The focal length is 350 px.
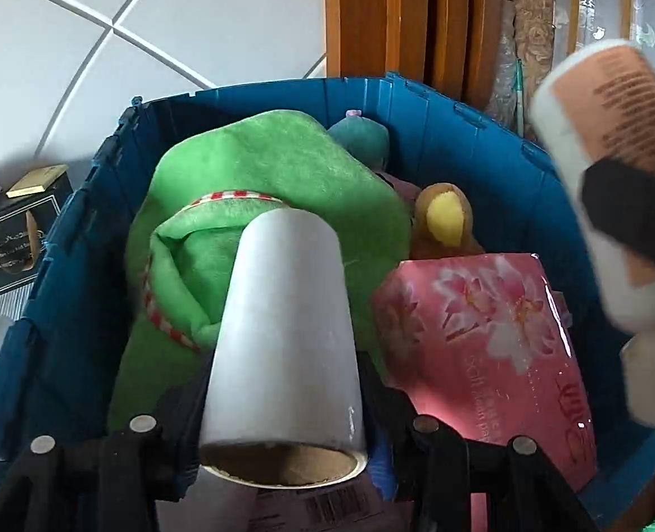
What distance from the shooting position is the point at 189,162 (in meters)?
0.198

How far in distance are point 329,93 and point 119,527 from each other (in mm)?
553

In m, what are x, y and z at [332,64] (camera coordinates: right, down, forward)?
(0.023, -0.427, 0.647)

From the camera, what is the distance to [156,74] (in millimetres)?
551

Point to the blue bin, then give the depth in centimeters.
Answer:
[450, 127], 38.1 centimeters

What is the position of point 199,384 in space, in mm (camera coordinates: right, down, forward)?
(-35, 34, 89)

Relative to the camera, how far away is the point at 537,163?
0.272 meters

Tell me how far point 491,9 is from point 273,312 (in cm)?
98.2

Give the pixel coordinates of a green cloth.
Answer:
(281,172)

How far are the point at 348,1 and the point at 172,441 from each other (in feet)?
2.432

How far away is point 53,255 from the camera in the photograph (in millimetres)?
138

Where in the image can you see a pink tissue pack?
(495, 329)

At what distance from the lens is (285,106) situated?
1.585 feet

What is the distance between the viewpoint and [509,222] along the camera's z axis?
319mm

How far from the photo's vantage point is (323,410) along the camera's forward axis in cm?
7.9

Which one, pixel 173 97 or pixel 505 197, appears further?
pixel 173 97

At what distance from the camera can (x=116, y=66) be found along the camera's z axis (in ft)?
1.631

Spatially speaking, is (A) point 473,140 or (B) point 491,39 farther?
(B) point 491,39

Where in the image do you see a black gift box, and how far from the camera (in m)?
(6, 245), 0.446 m

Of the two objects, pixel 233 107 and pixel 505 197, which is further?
pixel 233 107

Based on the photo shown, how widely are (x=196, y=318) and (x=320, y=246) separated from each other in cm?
6.3

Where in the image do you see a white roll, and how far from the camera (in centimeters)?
(281, 329), 9.4 centimeters
